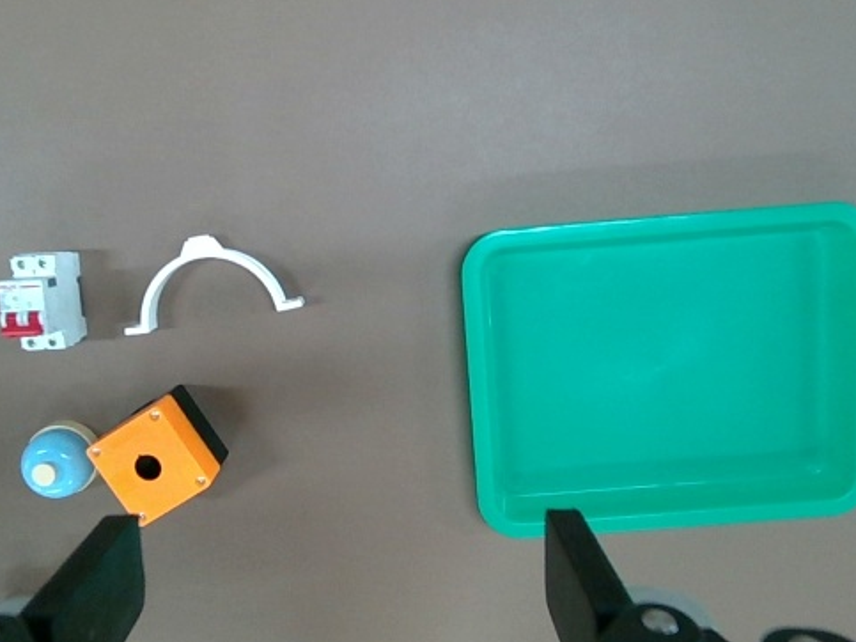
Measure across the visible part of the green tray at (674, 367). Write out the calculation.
Real size ≈ 26.2 cm
Edge pixels: (665, 217), (689, 525)
Size in pixels = sqrt((689 - 665)^2 + (525 - 217)^2) = 309 px
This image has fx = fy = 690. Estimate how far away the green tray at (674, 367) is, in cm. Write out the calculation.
Depth = focal length * real size / size in pixels = 690 * 26.2 / 309 = 58.5 cm
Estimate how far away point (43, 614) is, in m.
0.114
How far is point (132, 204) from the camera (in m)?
0.580
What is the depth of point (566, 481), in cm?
60.3
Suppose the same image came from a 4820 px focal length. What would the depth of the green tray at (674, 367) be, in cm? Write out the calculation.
Depth = focal length * real size / size in pixels = 4820 * 26.2 / 309 = 408.7 cm
